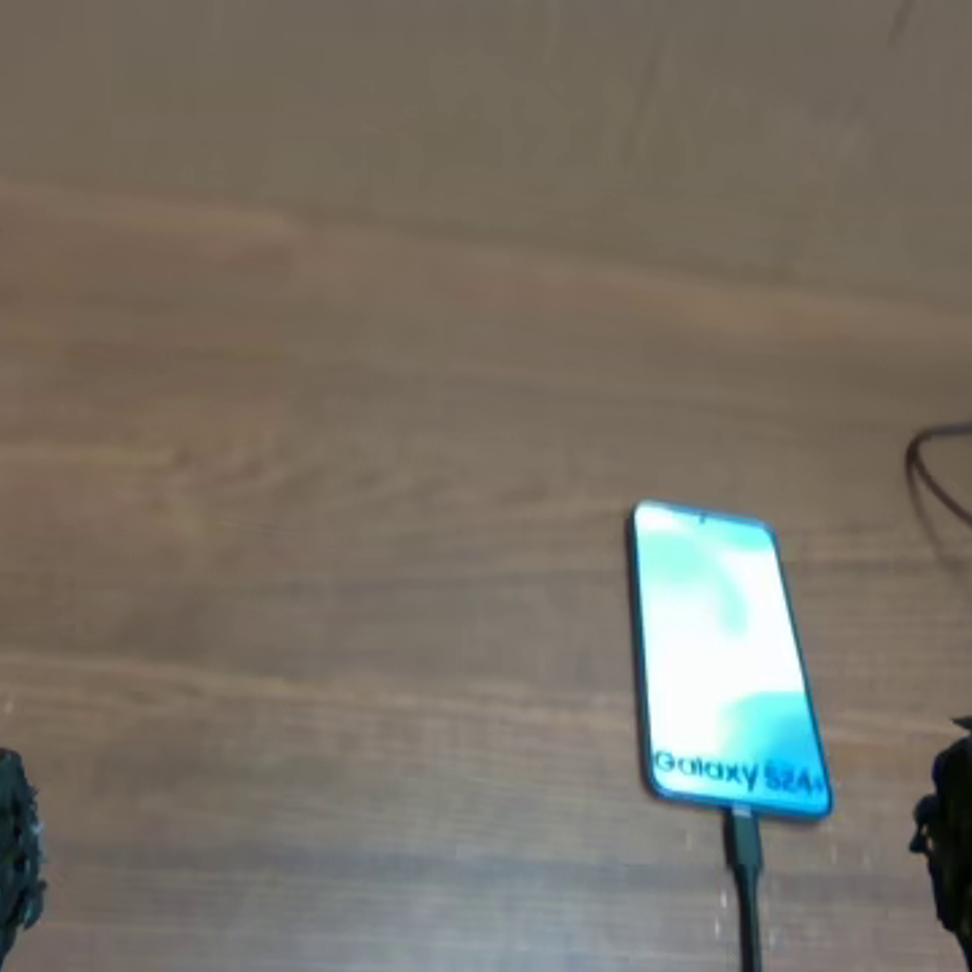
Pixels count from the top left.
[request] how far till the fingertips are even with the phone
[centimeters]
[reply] 23.0 centimeters
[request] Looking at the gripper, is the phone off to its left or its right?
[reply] right
